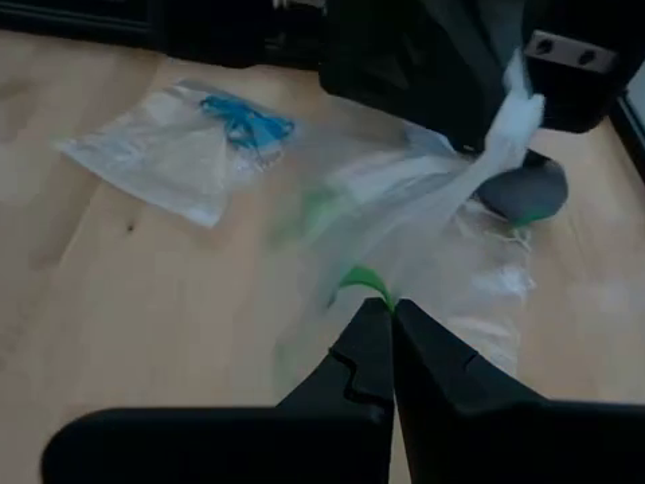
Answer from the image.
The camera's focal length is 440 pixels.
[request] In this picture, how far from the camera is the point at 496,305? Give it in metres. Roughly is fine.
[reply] 0.33 metres
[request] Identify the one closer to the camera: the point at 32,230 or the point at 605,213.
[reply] the point at 32,230
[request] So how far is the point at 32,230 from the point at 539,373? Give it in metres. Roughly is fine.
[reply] 0.38 metres
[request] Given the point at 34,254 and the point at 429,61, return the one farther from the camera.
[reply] the point at 34,254
